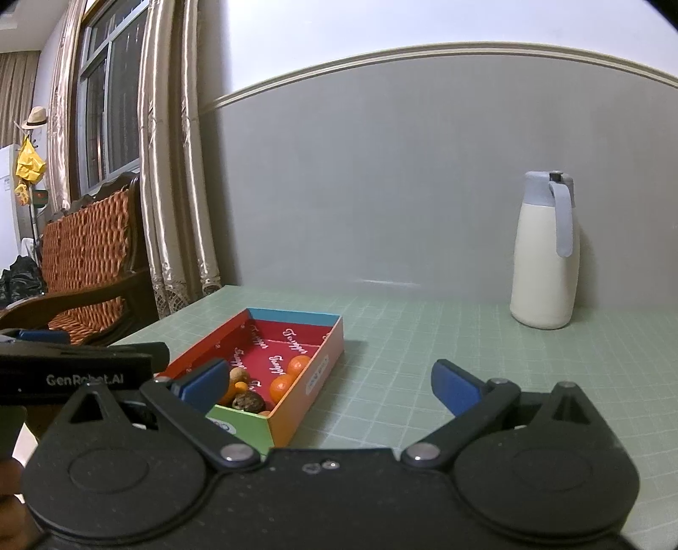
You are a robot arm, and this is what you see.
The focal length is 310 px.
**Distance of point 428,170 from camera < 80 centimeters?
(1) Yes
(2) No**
1

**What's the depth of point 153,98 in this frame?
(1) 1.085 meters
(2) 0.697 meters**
2

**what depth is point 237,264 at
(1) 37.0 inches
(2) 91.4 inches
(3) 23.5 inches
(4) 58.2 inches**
1

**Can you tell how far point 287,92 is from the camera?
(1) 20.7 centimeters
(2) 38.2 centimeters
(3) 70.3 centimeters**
3

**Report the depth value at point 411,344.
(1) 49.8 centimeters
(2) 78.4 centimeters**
1

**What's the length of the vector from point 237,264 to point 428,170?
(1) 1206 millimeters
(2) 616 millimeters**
2

